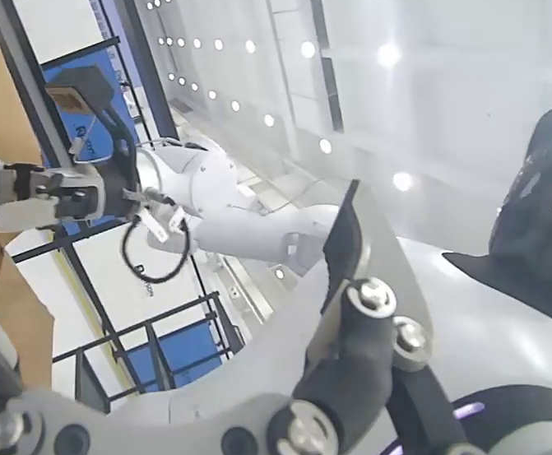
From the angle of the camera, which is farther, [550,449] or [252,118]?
[252,118]

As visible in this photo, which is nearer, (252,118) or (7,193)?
(7,193)

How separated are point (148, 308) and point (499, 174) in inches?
164.50

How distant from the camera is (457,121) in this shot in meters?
5.179

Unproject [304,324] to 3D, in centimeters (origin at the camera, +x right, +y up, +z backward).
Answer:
(3.3, -11.9, -54.1)

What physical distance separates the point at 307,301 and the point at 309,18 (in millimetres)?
6088

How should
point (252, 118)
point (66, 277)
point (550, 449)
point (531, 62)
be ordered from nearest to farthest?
point (550, 449), point (66, 277), point (531, 62), point (252, 118)

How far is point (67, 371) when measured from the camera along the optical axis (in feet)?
7.834

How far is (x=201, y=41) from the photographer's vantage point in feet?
23.916

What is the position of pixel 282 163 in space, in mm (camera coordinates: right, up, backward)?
(137, 1194, -7654)

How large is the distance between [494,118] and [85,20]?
4.418 metres

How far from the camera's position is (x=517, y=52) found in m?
4.403

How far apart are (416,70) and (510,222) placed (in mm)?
5158

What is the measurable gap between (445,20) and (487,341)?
16.812 feet

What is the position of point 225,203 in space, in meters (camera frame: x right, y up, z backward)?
(-0.054, 0.026, -0.450)

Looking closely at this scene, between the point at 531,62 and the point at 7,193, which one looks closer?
the point at 7,193

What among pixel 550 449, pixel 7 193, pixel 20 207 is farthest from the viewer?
pixel 550 449

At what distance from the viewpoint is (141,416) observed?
539 mm

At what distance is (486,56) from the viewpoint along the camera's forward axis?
4599 mm

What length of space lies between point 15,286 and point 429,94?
5.551 metres

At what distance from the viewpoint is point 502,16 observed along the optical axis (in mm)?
4302

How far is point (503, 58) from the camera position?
4.517m

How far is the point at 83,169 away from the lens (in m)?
0.341
